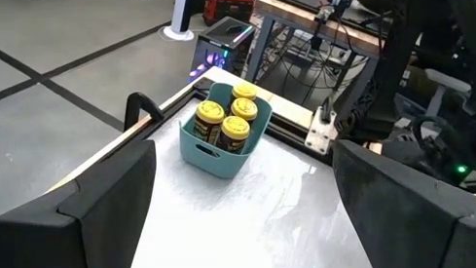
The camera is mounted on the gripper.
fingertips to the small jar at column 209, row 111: 44.9 centimeters
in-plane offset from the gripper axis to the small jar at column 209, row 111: 2.8 centimeters left, 15.2 centimeters down
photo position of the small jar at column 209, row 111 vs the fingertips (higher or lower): higher
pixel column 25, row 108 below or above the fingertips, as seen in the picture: above
